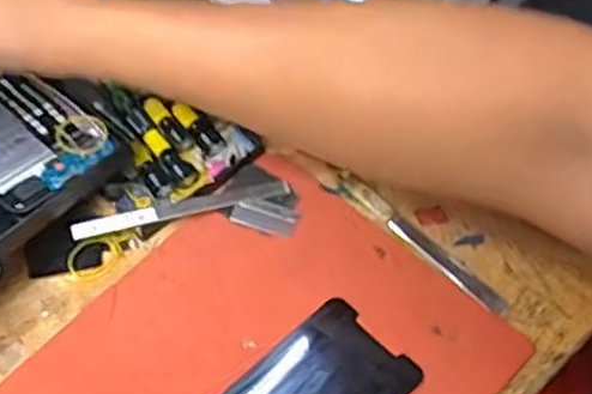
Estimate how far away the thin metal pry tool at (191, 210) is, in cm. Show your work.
Opposite edges: (70, 234), (288, 186)
Physical size parallel to the image plane ≈ 13.4 cm
Size in the image = √((288 − 70)² + (234 − 186)²) = 223 px
Focal length ≈ 800 px
Depth = focal length × physical size ÷ size in the image = 800 × 13.4 ÷ 223 = 48.1 cm
